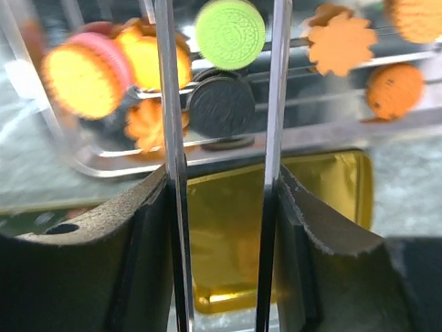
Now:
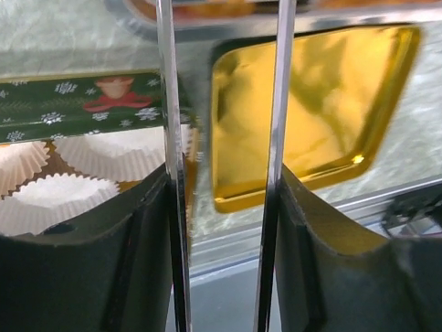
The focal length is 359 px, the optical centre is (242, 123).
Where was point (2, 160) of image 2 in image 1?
hidden
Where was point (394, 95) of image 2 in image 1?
[366, 211]
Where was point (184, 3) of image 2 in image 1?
[123, 153]
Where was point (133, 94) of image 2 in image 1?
hidden
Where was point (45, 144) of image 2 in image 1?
hidden
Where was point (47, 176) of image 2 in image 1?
hidden
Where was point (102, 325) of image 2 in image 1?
on the gripper
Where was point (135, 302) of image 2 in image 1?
on the gripper
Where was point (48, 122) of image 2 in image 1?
hidden
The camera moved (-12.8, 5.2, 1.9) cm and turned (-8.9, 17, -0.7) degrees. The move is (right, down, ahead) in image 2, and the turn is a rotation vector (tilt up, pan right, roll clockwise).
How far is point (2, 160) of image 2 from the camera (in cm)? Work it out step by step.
In image 1: hidden, so can't triangulate
Depth ≈ 21.7 cm
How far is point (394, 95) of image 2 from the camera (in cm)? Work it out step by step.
In image 1: (366, 211)
Lens distortion: small
Without the rotation = (366, 211) rotated by (8.9, -17, 0.7) degrees = (252, 151)
Disparity in x = 252 - 394 = -142 px
Pixels from centre = 252 - 242 = 10 px
Depth = (focal length × move right - pixels from centre × move ahead) / disparity = (359 × (-12.8) - 10 × 1.9) / (-142) = (-4595.2 - 19) / (-142) = -4614.2 / (-142) = 32.5 cm
